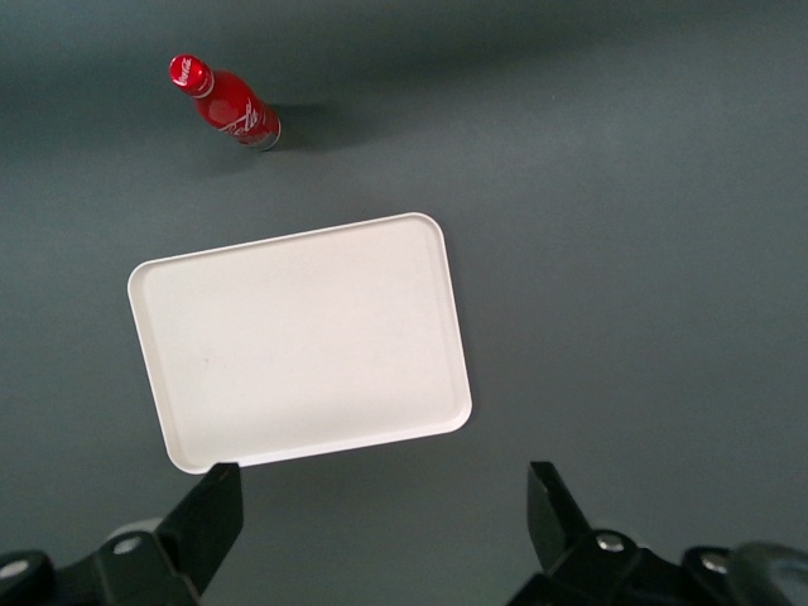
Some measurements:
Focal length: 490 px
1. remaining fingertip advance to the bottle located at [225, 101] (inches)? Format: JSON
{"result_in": 12.0}
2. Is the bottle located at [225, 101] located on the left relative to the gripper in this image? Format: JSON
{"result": true}
